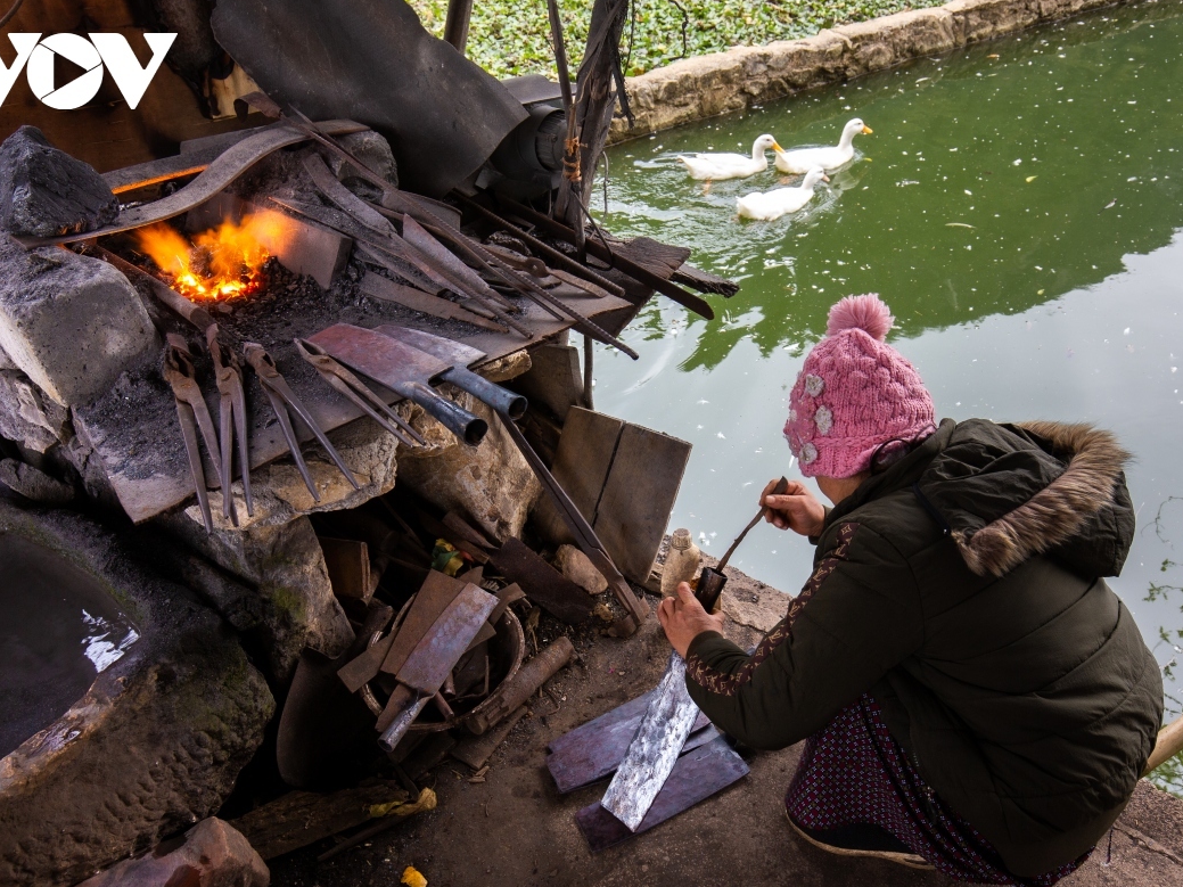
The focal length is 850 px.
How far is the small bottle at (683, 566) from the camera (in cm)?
377.3
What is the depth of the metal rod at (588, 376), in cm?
421.5
